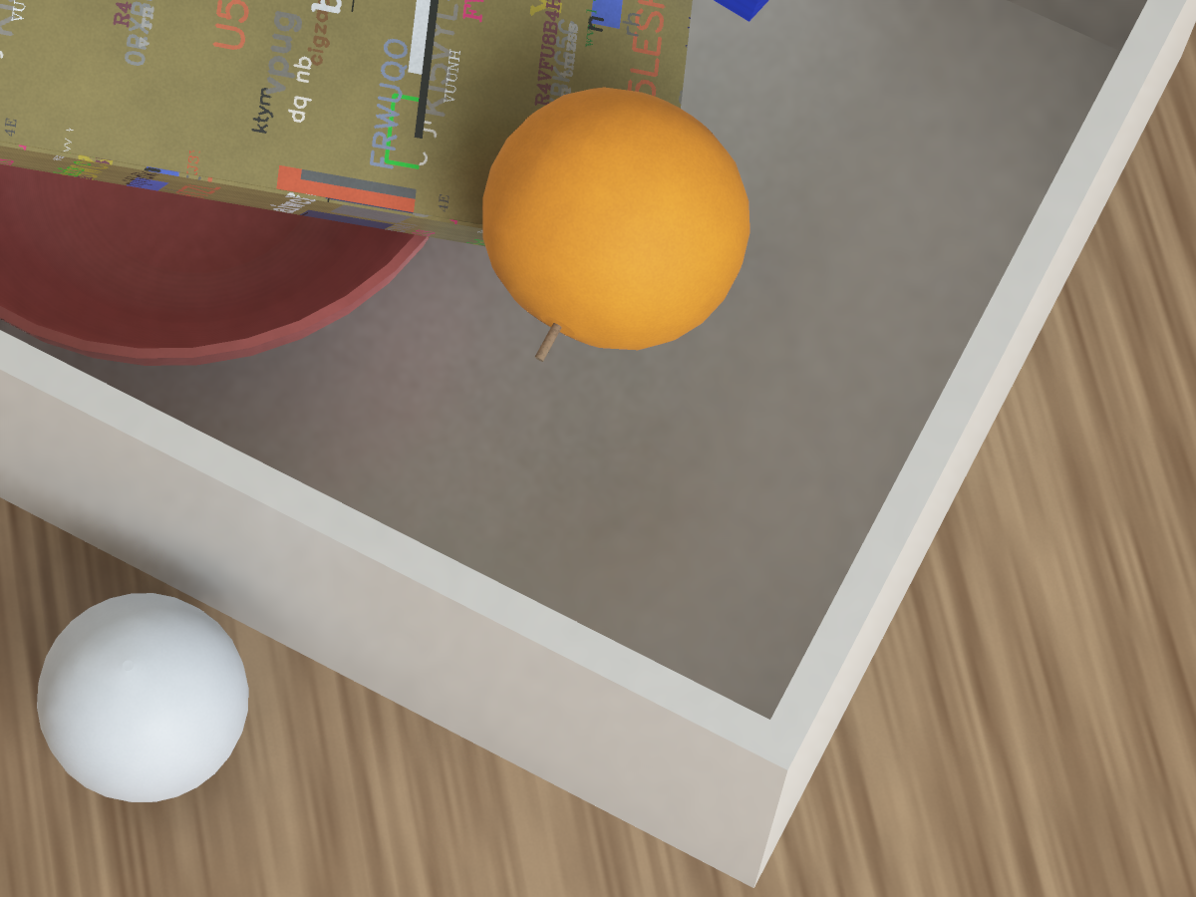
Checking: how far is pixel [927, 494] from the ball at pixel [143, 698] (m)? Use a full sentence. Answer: Between pixel [927, 494] and the ball at pixel [143, 698], the distance is 0.212m.
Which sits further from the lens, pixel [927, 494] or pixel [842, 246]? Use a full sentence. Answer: Of the pair pixel [842, 246] and pixel [927, 494], the one farther out is pixel [842, 246].
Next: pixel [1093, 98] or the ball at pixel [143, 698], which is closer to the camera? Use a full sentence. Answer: Comparing how far pixel [1093, 98] and the ball at pixel [143, 698] are from the camera, the nearer is the ball at pixel [143, 698].
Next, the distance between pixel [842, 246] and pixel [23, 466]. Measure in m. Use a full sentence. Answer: Pixel [842, 246] and pixel [23, 466] sit about 0.253m from each other.
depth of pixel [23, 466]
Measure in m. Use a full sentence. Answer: The scene depth at pixel [23, 466] is 0.746m.
